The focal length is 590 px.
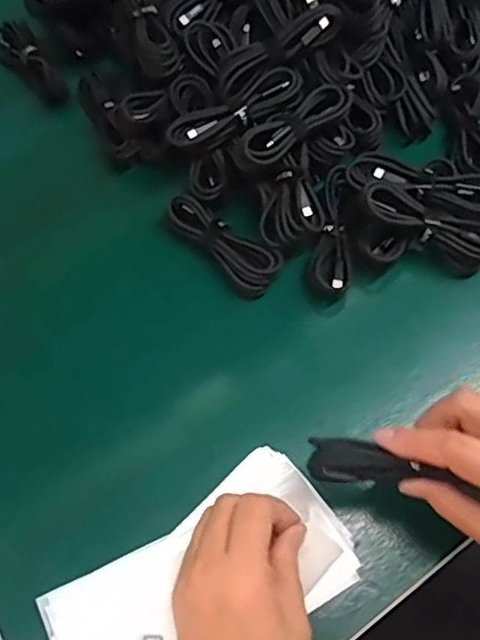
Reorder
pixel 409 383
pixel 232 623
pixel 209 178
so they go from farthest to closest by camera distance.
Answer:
pixel 209 178, pixel 409 383, pixel 232 623

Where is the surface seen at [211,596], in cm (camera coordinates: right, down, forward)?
(-1.4, 13.9, 29.6)

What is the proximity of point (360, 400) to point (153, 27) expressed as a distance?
354 mm

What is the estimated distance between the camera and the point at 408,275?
1.565ft

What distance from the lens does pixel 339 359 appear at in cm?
45.7

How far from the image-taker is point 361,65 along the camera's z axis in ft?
1.61

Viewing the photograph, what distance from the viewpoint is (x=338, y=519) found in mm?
378

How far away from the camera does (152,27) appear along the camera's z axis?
50.3 centimetres

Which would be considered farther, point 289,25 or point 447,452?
point 289,25

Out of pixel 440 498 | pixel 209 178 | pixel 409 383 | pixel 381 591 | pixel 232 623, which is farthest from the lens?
pixel 209 178

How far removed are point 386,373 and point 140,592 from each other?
226 millimetres

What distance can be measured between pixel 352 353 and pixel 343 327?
2.2cm

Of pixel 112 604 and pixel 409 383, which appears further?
pixel 409 383

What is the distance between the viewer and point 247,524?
311 mm

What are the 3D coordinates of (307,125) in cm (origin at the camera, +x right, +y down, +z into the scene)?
(5.1, -14.8, 45.5)

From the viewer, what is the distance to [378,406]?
431mm

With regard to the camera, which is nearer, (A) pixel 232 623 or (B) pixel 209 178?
(A) pixel 232 623

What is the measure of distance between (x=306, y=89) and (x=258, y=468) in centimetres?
31.0

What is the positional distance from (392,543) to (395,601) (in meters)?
0.03

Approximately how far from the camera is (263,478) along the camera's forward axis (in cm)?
36.3

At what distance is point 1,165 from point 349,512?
62.7 cm

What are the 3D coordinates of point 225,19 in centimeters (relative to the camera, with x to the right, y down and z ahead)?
(-1.4, -27.2, 53.6)

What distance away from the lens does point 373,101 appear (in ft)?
1.69
